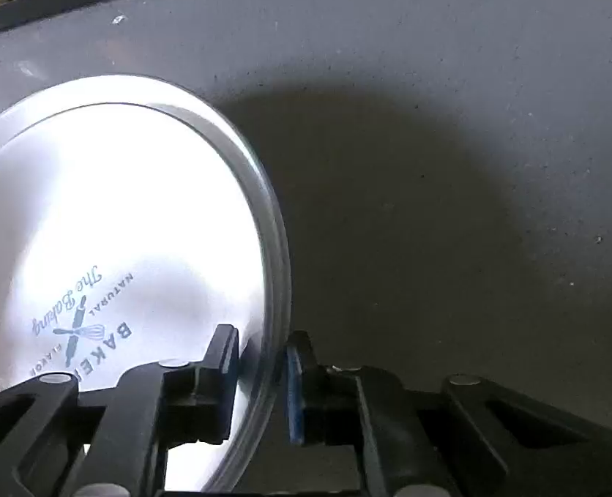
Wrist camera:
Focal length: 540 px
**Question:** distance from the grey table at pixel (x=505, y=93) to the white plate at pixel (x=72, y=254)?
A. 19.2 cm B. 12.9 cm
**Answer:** A

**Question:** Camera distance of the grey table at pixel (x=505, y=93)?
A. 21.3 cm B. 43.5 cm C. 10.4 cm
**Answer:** A

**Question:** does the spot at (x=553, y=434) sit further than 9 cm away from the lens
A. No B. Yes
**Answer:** A

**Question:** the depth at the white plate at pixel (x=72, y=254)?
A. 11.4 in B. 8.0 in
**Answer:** B

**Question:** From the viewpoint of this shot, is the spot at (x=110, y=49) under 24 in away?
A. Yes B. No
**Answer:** A

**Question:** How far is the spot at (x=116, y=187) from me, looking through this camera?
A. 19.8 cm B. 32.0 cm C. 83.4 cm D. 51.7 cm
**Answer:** A

